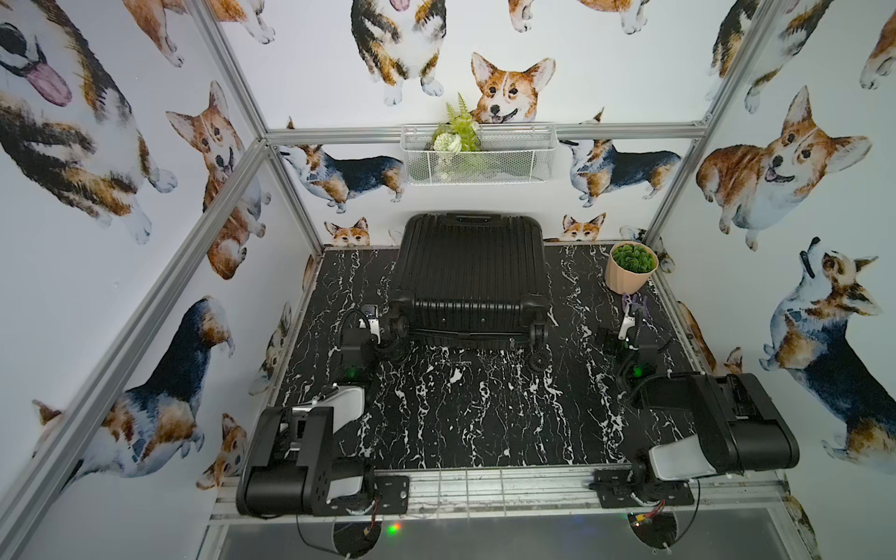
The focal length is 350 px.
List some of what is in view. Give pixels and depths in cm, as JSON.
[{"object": "green artificial succulent plant", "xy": [634, 258], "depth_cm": 104.7}, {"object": "peach plastic flower pot", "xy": [622, 281], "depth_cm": 103.9}, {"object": "artificial fern with white flower", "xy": [448, 143], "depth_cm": 84.4}]
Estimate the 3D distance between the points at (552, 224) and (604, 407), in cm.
62.5
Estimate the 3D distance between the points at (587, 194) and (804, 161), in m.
0.525
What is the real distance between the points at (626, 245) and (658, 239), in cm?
24.3
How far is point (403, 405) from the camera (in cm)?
88.4
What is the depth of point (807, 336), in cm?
70.6
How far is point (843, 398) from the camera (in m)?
0.636
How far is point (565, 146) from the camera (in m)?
1.014
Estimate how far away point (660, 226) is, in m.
1.197
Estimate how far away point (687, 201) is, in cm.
109.6
